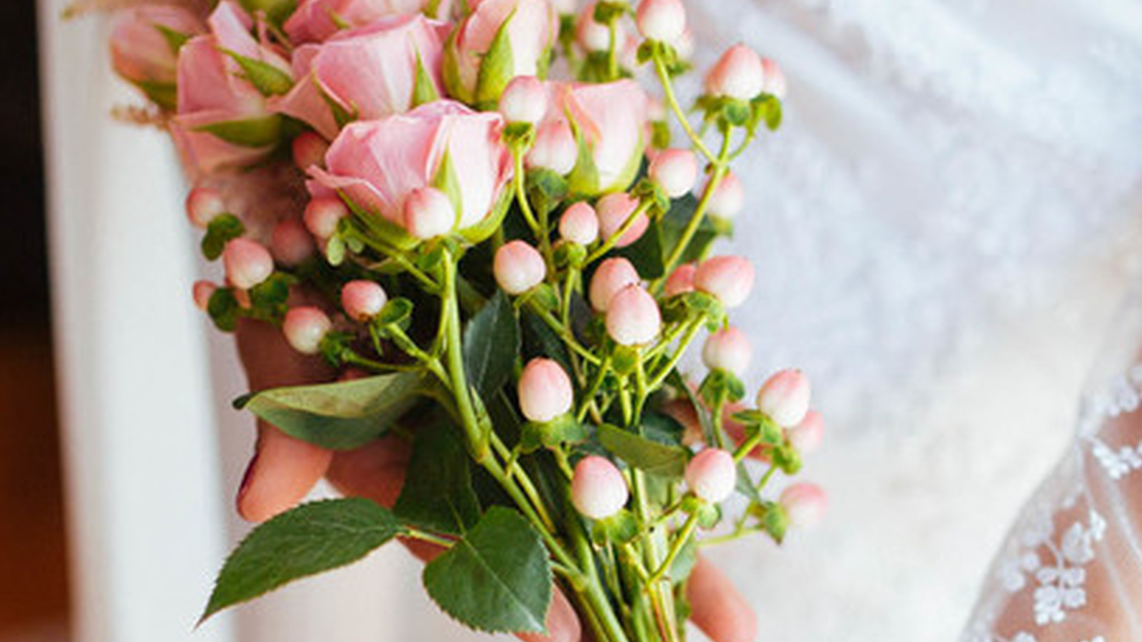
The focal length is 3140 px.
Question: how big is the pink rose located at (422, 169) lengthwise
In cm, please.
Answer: 3.8 centimeters.

